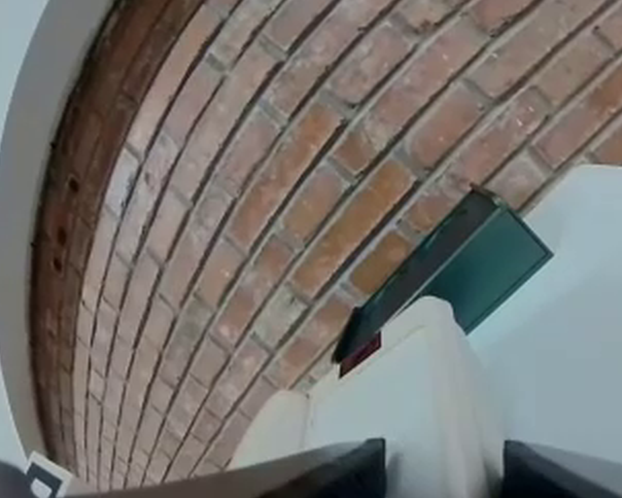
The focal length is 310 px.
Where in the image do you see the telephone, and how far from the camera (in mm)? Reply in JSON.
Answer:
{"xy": [443, 427], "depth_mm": 84}

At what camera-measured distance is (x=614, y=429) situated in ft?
0.28

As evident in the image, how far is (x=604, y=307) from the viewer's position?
0.14 m

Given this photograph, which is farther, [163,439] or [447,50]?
[163,439]

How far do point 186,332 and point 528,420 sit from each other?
575 mm

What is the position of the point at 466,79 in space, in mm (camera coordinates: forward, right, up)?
(329, 170, 215)

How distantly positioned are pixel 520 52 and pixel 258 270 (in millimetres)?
465

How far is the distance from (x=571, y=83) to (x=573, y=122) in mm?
51

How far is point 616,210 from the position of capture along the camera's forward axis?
17.3 cm

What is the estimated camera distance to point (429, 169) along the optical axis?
0.37 m

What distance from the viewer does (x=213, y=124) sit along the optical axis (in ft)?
1.51

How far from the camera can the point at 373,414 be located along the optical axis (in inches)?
4.56

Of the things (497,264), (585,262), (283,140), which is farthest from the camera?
(283,140)

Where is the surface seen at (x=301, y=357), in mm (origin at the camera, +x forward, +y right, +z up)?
(518, -22, -177)

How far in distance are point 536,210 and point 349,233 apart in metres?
0.25

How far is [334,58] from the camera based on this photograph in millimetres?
381

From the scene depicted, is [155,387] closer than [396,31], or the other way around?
[396,31]

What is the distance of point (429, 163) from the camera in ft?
1.22
